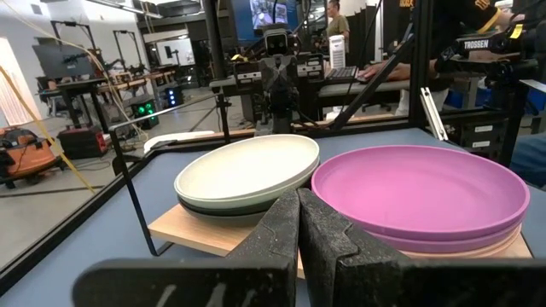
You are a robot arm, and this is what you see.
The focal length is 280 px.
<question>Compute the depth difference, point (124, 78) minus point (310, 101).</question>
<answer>Around 3.61 meters</answer>
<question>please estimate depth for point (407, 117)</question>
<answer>Around 0.77 meters</answer>
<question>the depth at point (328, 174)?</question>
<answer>Around 0.34 meters</answer>
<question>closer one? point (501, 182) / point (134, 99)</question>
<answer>Point (501, 182)</answer>
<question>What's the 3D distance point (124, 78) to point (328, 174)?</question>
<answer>Around 5.23 meters</answer>
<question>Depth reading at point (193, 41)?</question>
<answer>Around 4.99 meters</answer>
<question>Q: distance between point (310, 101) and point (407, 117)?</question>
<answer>Around 0.38 meters</answer>
